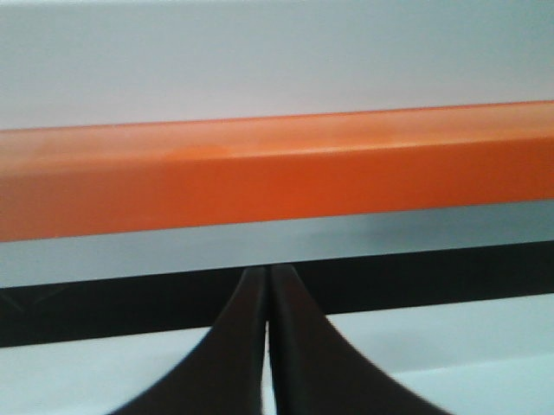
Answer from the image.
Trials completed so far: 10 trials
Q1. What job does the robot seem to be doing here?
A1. Unclear; no obvious task visible

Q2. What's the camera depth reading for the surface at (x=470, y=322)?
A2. 194 mm.

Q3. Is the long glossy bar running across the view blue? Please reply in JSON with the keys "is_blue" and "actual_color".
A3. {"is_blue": false, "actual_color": "orange"}

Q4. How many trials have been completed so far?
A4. 10 trials

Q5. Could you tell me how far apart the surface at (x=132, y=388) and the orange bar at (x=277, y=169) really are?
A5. 110 mm.

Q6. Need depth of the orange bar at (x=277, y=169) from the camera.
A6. 129 mm.

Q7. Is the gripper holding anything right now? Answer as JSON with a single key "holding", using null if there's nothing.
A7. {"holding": null}

